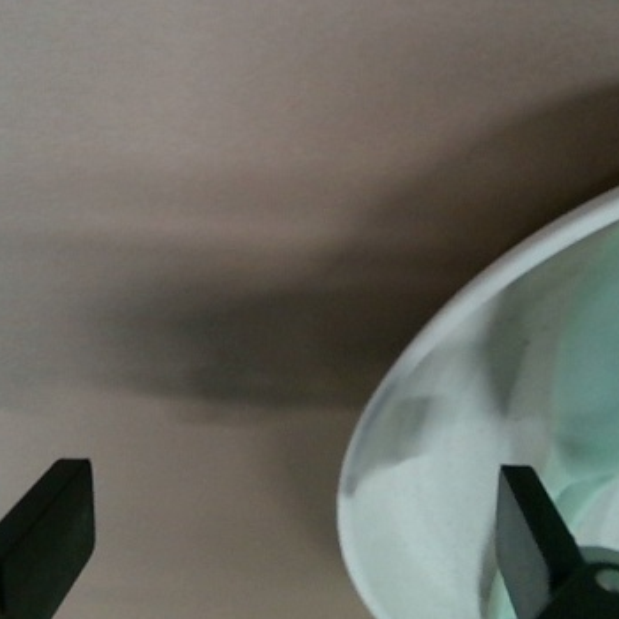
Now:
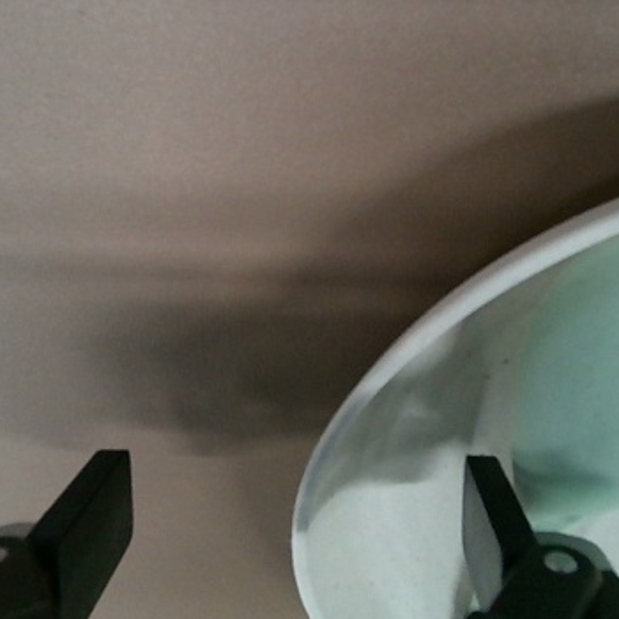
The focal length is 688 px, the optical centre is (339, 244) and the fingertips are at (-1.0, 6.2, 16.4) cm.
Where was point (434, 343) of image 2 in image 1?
[477, 310]
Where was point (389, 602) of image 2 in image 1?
[422, 563]
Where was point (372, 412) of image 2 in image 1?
[413, 382]
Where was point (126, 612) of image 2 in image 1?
[149, 578]
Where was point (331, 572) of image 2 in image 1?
[369, 529]
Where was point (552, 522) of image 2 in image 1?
[586, 482]
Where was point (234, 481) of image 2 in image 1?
[269, 447]
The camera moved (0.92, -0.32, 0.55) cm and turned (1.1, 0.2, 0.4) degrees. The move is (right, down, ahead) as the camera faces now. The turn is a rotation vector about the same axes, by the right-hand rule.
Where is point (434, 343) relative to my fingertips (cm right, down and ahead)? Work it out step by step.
Match in image 1: (477, 310)
Lens distortion: small
With the camera's turn undone = (477, 310) rotated by (-1.1, -0.2, -0.4) degrees = (475, 322)
Shift in x = 475 - 434 = 41 px
Pixels from centre = 475 - 339 = 136 px
Depth = (focal length × move right - pixels from centre × move ahead) / shift = (688 × 0.92 - 136 × 0.55) / 41 = (632.96 - 74.8) / 41 = 558.16 / 41 = 13.6 cm
Right of the camera = (x - centre x) × depth / focal length = (434 - 339) × 13.6 / 688 = 1.9 cm
Down from the camera = (y - centre y) × depth / focal length = (343 - 244) × 13.6 / 688 = 2.0 cm
From the fingertips = (right, down, depth) - fingertips = (1.9, 2.0, 13.6) - (-1.0, 6.2, 16.4) = (2.9, -4.2, -2.8) cm
If I closed now, would that point be between the fingertips? no
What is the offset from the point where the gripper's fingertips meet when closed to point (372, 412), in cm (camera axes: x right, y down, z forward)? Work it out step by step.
Match in image 1: (413, 382)
Lens distortion: small
With the camera's turn undone = (413, 382) rotated by (-1.1, -0.2, -0.4) degrees = (412, 395)
Shift in x = 412 - 372 = 40 px
Pixels from centre = 412 - 339 = 73 px
Depth = (focal length × move right - pixels from centre × move ahead) / shift = (688 × 0.92 - 73 × 0.55) / 40 = (632.96 - 40.15) / 40 = 592.81 / 40 = 14.8 cm
Right of the camera = (x - centre x) × depth / focal length = (372 - 339) × 14.8 / 688 = 0.7 cm
Down from the camera = (y - centre y) × depth / focal length = (412 - 244) × 14.8 / 688 = 3.6 cm
From the fingertips = (right, down, depth) - fingertips = (0.7, 3.6, 14.8) - (-1.0, 6.2, 16.4) = (1.7, -2.6, -1.6) cm
If I closed now, would that point be between the fingertips? no
